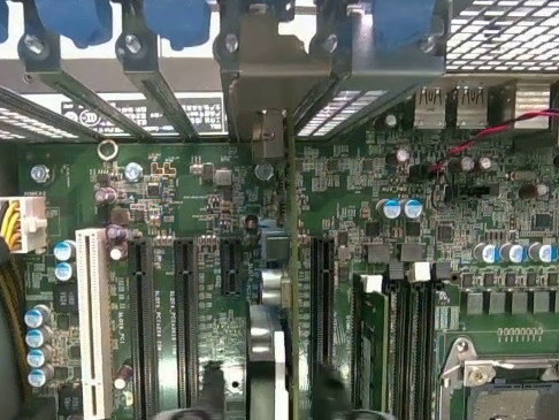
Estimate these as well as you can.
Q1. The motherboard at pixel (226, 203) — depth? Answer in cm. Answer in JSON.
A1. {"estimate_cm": 20}

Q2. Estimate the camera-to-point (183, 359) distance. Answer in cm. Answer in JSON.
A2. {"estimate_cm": 20}

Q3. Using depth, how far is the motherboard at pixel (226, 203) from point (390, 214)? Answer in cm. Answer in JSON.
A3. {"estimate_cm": 7}

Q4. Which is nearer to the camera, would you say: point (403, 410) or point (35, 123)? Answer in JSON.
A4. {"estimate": "point (35, 123)"}

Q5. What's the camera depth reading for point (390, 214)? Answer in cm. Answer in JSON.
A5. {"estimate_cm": 20}

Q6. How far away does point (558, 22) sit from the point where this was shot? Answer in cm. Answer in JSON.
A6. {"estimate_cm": 13}

